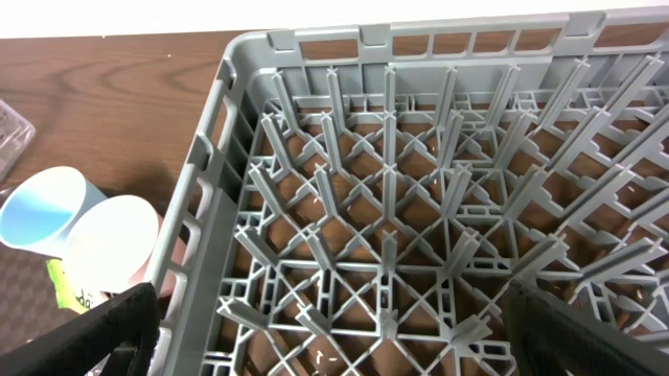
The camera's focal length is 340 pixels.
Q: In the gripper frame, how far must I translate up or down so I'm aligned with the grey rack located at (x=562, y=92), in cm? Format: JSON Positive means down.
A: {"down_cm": -2.1}
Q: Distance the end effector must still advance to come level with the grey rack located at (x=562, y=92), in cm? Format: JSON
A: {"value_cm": 25.1}
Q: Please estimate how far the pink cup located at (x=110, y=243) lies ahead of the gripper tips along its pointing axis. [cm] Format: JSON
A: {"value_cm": 14.6}
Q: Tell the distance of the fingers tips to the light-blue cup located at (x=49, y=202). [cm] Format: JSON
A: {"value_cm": 34.3}
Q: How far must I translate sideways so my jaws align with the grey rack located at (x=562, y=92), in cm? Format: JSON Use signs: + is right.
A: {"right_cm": 21.4}
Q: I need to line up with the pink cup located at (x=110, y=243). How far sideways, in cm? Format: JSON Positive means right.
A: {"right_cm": -17.2}
